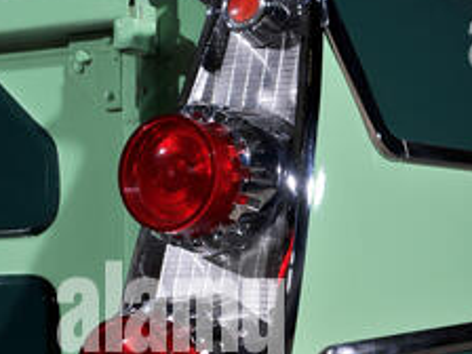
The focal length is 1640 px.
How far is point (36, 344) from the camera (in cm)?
148.8
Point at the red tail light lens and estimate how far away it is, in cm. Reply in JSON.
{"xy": [182, 175], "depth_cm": 125.1}
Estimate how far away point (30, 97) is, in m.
1.49
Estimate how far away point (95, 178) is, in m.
1.48
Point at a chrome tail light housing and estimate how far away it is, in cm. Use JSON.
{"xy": [224, 226], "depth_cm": 127.0}
